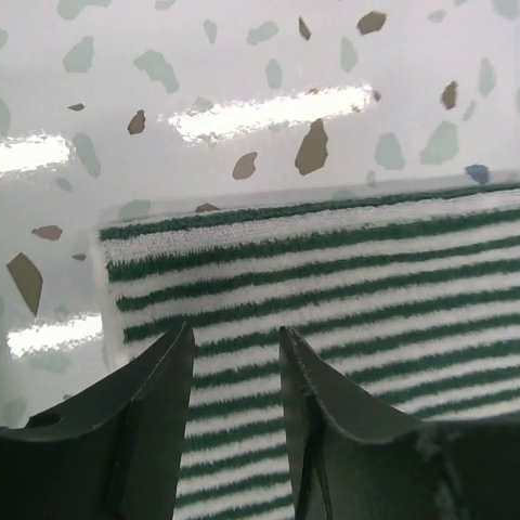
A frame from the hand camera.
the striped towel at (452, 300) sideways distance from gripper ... 11.5 cm right
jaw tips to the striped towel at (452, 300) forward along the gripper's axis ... 5.7 cm
